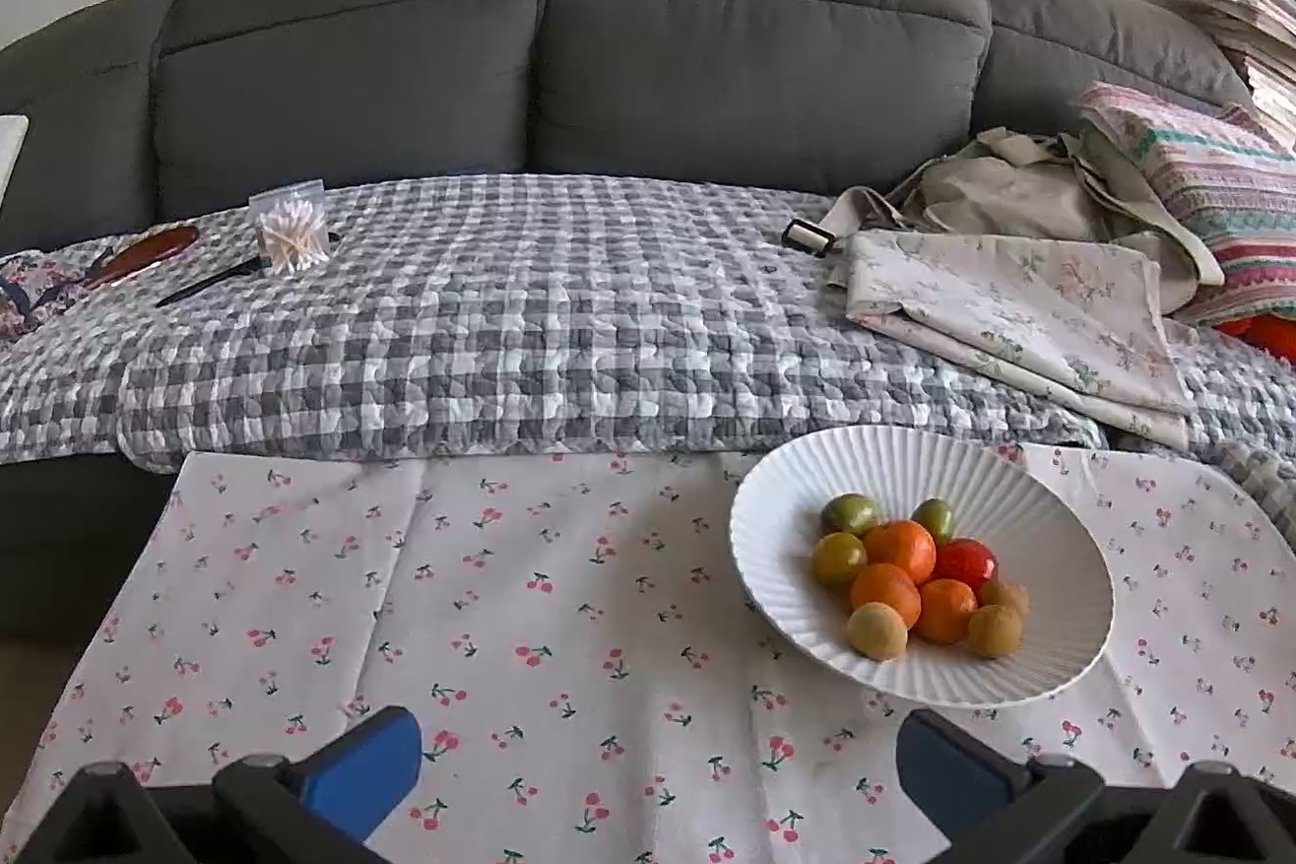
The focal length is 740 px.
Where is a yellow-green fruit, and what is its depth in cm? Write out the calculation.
Pixel: (877, 633)
Opposite edges: (849, 617), (906, 645)
Span in the image = sqrt((906 - 849)^2 + (645 - 617)^2) = 64 px
Real span ≈ 2.9 cm
Depth = focal length * real span / span in the image = 740 * 2.9 / 64 = 33.5 cm
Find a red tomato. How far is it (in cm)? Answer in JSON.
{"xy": [965, 562], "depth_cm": 36.6}
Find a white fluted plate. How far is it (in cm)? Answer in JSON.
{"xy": [1042, 544], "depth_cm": 38.5}
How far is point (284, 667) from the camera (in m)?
0.341
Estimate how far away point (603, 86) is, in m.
0.790
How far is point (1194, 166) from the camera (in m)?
0.545
